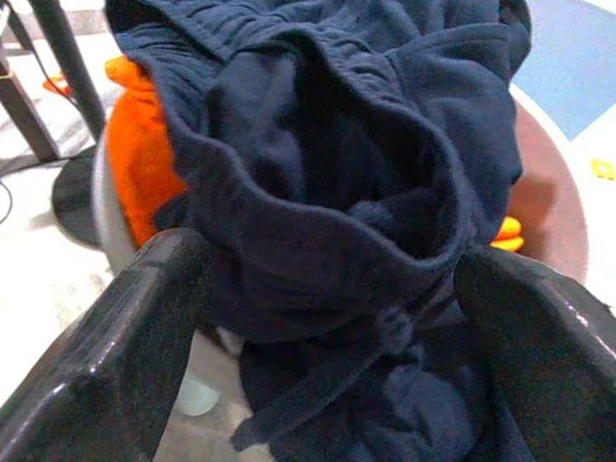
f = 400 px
| the point at column 363, row 397 z-depth (cm) | 14.6 |
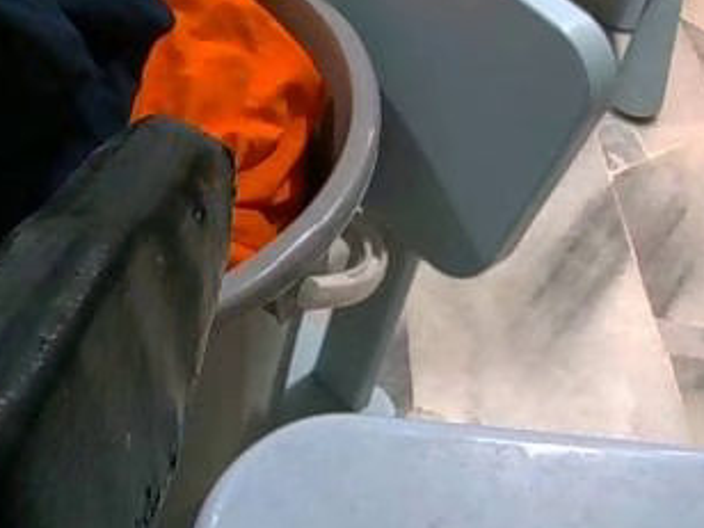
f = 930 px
| the point at column 501, row 371 z-depth (cm) | 112.2 |
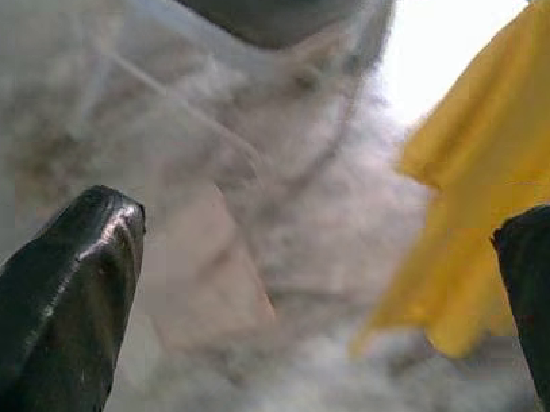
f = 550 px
| the point at column 345, row 345 z-depth (cm) | 96.1 |
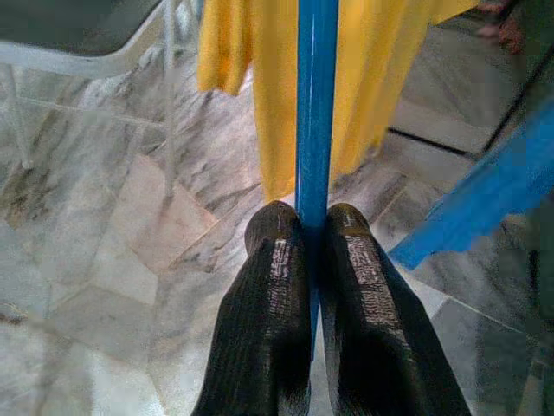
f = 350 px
| the point at column 467, row 300 z-depth (cm) | 87.6 |
